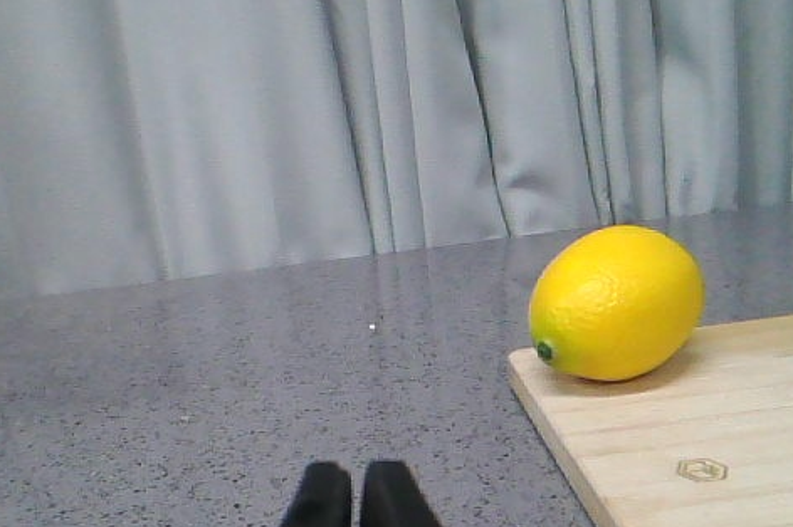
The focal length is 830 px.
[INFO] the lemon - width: 76 mm.
